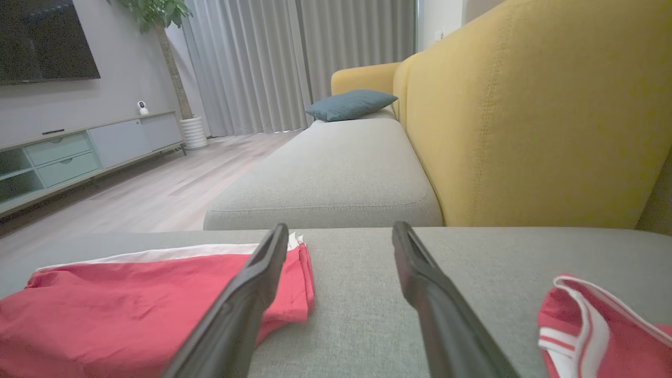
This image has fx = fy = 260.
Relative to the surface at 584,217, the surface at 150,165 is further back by 7.5 ft.
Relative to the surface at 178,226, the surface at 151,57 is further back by 5.1 ft.
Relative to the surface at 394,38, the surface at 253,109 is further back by 2.1 ft.
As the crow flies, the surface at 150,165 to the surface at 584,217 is 10.9 ft.
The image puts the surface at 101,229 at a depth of 4.6 ft.
